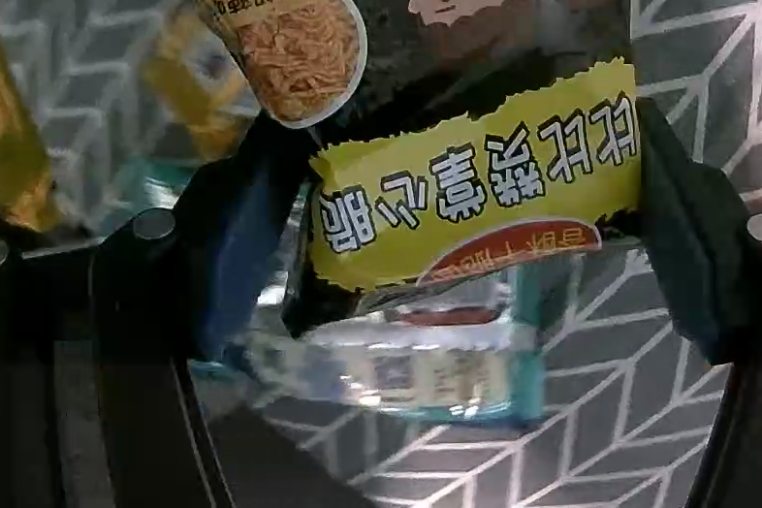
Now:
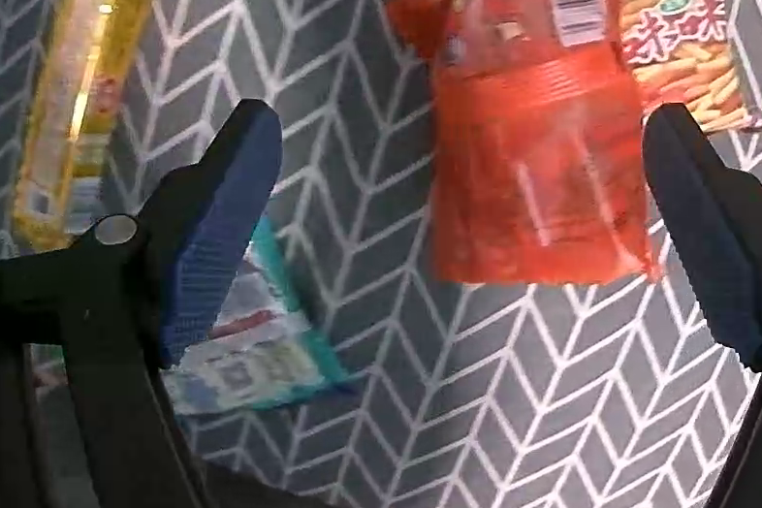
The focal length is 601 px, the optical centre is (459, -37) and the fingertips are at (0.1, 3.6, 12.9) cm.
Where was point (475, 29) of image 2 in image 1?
out of view
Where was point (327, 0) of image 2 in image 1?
out of view
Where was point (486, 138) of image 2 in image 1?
out of view
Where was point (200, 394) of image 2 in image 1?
[328, 378]
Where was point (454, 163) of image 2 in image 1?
out of view
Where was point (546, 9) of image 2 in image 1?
out of view
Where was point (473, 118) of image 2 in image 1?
out of view
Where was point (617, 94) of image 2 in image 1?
out of view
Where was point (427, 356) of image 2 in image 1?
[639, 412]
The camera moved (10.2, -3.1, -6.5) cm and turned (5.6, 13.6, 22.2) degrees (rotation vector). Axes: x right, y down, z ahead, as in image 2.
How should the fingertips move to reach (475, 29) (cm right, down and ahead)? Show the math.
In image 1: out of view, so can't triangulate
Estimated depth: about 21.5 cm
Right of the camera = (x - centre x) * depth / focal length = (475 - 459) * 21.5 / 601 = 0.6 cm
Down from the camera = (y - centre y) * depth / focal length = (29 - (-37)) * 21.5 / 601 = 2.4 cm
From the fingertips = (right, down, depth) - fingertips = (0.6, 2.4, 21.5) - (0.1, 3.6, 12.9) = (0.5, -1.2, 8.6) cm
Between the fingers? no
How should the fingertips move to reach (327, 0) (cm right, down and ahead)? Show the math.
In image 1: out of view, so can't triangulate
Estimated depth: about 26.0 cm
Right of the camera = (x - centre x) * depth / focal length = (327 - 459) * 26.0 / 601 = -5.7 cm
Down from the camera = (y - centre y) * depth / focal length = (0 - (-37)) * 26.0 / 601 = 1.6 cm
From the fingertips = (right, down, depth) - fingertips = (-5.7, 1.6, 26.0) - (0.1, 3.6, 12.9) = (-5.8, -2.0, 13.1) cm
Between the fingers? no
